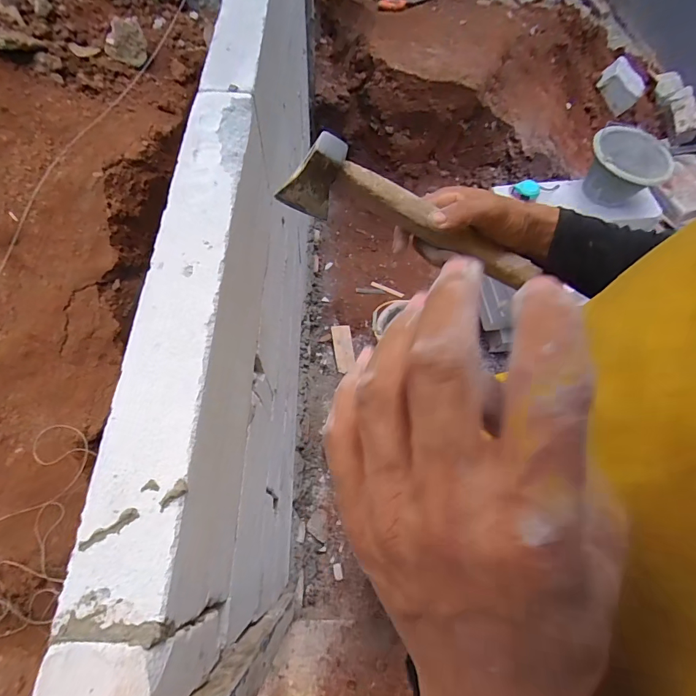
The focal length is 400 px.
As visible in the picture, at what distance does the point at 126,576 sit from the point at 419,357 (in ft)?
0.943

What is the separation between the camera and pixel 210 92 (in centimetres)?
52.4

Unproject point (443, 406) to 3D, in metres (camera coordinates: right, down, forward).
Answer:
(0.028, 0.017, 0.116)

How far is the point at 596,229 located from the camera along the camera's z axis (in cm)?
40.9

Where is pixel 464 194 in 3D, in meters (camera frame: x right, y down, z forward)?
(0.118, -0.156, 0.402)

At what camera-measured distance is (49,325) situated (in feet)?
3.159

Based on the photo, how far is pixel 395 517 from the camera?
129 mm

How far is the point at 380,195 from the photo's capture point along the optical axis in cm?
35.9

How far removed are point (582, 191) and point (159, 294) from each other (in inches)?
62.84

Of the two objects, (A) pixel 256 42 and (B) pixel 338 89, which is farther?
(B) pixel 338 89

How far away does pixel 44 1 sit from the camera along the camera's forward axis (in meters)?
1.036

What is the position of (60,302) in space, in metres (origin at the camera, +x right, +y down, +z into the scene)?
(-0.703, -0.111, 0.956)

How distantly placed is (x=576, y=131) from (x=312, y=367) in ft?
6.065

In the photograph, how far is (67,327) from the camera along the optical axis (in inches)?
37.87

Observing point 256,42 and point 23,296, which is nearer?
point 256,42

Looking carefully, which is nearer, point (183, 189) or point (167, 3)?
point (183, 189)

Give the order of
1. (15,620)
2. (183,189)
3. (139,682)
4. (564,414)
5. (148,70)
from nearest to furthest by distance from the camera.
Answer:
(564,414), (139,682), (183,189), (15,620), (148,70)

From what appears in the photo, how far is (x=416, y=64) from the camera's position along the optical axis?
5.416 ft

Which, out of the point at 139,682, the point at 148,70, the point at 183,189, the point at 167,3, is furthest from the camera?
the point at 167,3

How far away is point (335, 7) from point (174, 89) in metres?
1.439

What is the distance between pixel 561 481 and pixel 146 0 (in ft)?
5.903

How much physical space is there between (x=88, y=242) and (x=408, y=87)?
138.1 cm

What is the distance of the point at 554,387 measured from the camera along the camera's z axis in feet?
0.353
